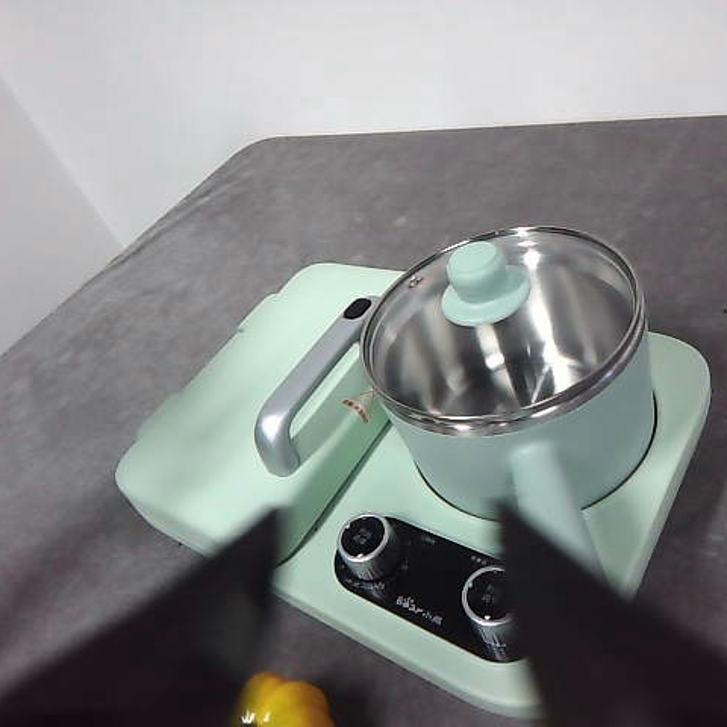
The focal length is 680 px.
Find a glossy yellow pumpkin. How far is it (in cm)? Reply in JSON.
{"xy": [273, 700], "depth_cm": 36.5}
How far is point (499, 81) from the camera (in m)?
0.811
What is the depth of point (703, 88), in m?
0.693
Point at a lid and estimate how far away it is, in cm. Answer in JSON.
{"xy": [518, 321], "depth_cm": 36.2}
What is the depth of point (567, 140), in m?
0.768
